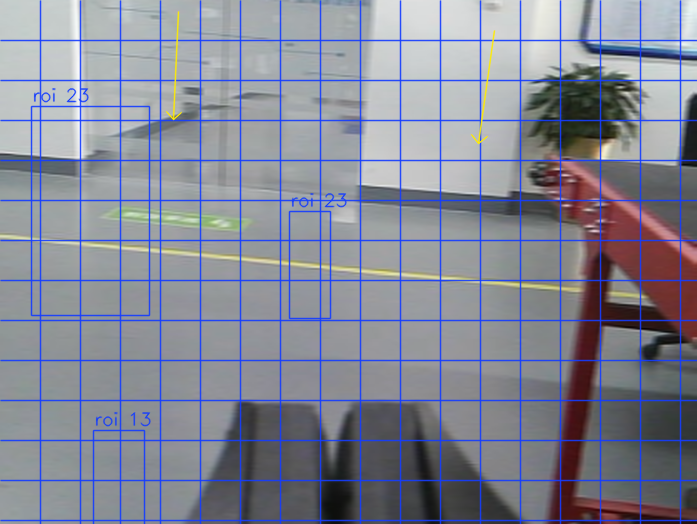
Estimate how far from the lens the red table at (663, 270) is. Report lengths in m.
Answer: 1.06 m.
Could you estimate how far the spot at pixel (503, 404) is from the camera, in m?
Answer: 2.15 m.
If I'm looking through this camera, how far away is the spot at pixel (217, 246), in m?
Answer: 3.43 m.
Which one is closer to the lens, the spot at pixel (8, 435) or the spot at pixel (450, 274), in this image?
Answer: The spot at pixel (8, 435).
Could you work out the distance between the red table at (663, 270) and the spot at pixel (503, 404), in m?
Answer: 1.17 m.
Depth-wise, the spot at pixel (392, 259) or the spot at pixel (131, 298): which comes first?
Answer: The spot at pixel (131, 298).
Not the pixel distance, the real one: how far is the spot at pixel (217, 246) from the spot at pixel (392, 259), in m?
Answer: 0.82 m.
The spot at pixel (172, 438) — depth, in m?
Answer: 1.83 m.
